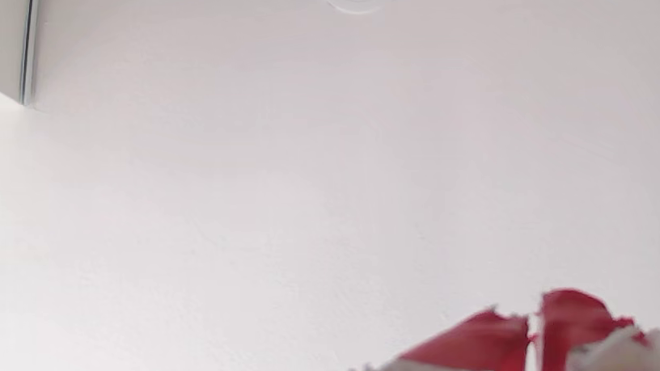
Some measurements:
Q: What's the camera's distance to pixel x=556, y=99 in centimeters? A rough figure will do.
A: 152
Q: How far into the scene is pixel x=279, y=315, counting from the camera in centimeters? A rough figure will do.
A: 155
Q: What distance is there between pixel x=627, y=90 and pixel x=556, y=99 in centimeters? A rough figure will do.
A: 11
